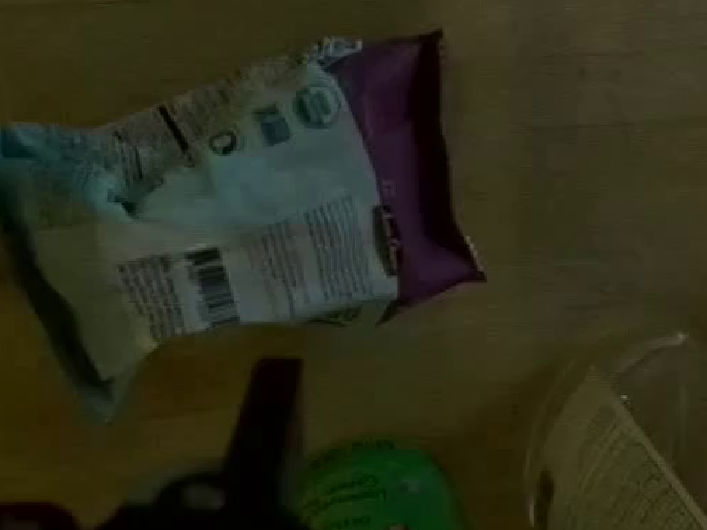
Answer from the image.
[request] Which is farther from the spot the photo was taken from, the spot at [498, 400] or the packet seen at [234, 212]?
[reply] The spot at [498, 400]
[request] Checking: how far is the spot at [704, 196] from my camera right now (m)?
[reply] Approx. 0.347 m
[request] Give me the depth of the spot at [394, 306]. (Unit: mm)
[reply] Approx. 303 mm
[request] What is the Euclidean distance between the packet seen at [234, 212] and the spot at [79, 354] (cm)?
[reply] Approx. 6.2 cm
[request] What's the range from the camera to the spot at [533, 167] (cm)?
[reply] Approx. 33.7 cm
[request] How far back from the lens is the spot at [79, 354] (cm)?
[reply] Approx. 29.3 cm
